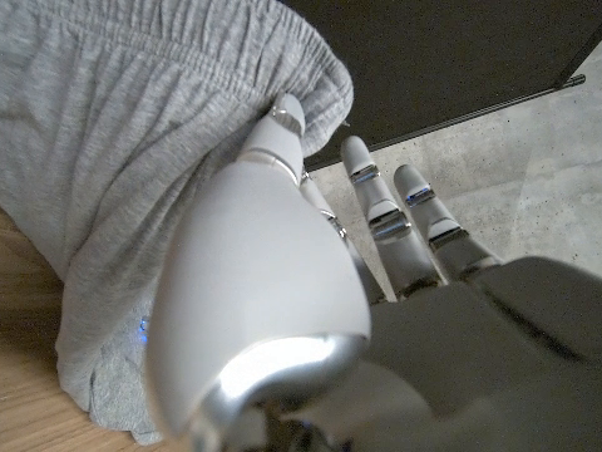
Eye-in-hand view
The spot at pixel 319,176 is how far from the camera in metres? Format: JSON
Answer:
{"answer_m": 1.037}
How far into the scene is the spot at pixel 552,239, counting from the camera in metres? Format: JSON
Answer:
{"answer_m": 0.807}
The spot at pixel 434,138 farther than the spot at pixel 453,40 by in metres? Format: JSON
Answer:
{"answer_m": 0.391}
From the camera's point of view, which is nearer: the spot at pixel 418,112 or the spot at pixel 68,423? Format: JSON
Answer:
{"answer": "spot at pixel 68,423"}
